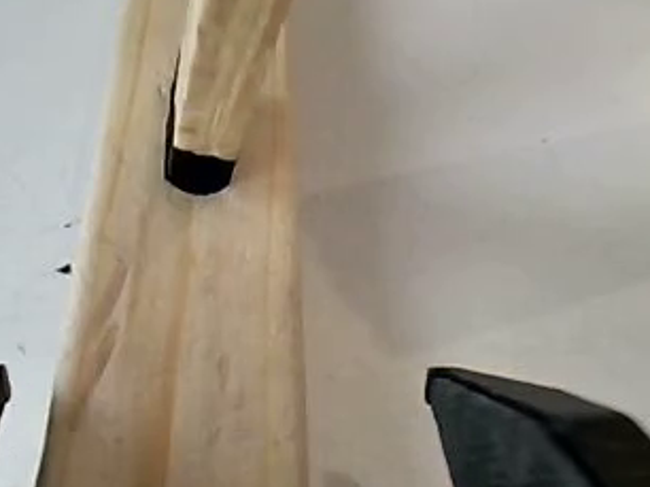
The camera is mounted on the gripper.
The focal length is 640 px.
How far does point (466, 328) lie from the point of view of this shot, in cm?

12.8 centimeters

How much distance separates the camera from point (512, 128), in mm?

166 millimeters

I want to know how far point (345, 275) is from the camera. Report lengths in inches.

5.1 inches

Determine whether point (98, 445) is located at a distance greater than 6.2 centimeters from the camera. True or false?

true

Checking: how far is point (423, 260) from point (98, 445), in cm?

7.8 centimeters

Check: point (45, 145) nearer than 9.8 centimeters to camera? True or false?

false

